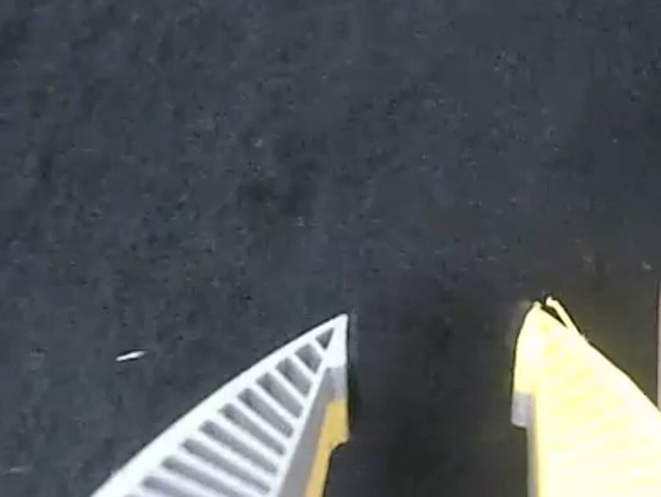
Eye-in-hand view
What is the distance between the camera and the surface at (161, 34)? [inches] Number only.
6.3
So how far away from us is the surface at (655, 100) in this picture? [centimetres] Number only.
15.9
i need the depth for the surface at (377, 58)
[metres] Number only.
0.160
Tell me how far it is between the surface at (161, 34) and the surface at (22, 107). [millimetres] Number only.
31
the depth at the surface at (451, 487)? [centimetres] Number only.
14.8
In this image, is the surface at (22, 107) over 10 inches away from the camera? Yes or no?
No
